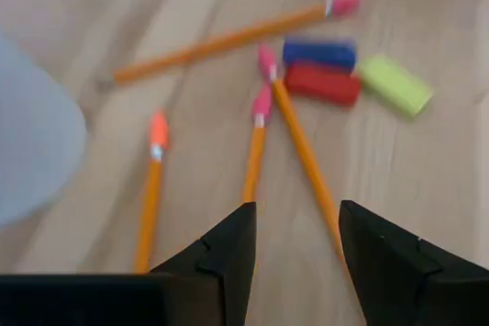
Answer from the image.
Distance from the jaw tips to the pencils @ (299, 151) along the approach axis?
It's 6.9 cm.
